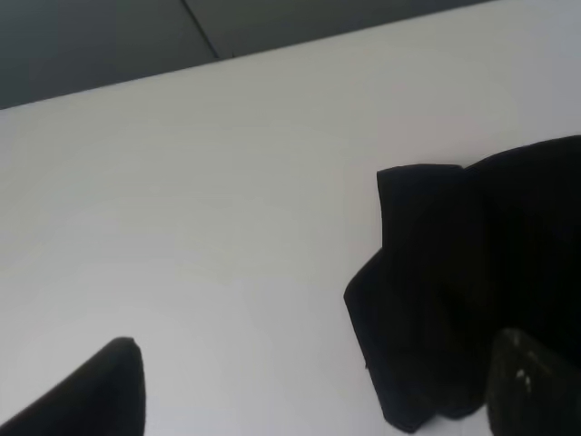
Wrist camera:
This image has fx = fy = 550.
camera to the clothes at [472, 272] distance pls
About 40.7 cm
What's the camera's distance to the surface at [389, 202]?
About 42.6 cm
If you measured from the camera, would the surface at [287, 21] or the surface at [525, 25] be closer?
The surface at [525, 25]
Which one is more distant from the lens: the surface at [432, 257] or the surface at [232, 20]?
The surface at [232, 20]
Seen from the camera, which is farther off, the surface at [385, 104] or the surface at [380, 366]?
The surface at [385, 104]
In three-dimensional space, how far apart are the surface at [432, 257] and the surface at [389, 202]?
About 5.3 cm
